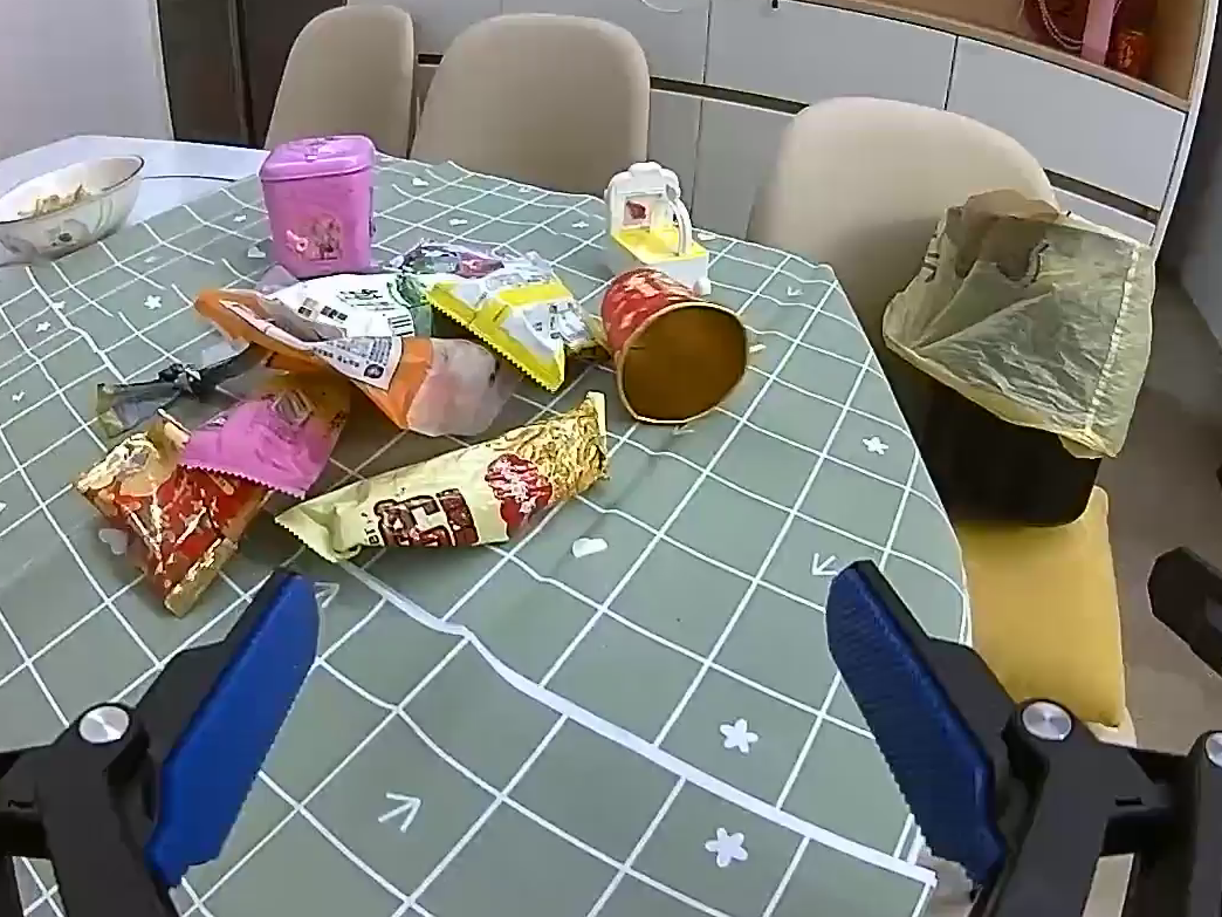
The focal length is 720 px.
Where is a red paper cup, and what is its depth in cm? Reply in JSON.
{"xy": [681, 354], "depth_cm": 37.4}
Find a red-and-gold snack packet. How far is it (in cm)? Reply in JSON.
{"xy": [473, 495], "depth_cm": 29.9}
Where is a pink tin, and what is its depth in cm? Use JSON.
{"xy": [317, 184], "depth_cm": 46.4}
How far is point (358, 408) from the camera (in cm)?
38.7
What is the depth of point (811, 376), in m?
0.43
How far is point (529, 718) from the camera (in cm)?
23.8
